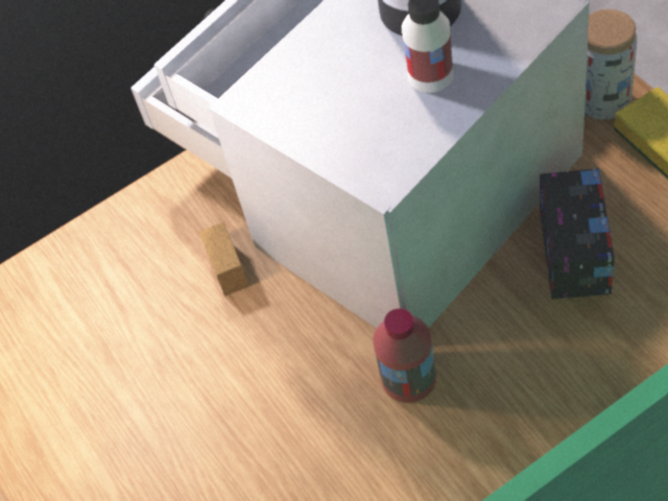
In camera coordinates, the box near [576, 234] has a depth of 1.37 m.
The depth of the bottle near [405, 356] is 1.29 m.
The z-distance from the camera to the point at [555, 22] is 1.30 m.
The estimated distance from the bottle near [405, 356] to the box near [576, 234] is 0.24 m.
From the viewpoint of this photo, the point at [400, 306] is 1.33 m away.
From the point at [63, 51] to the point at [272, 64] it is 0.64 m.
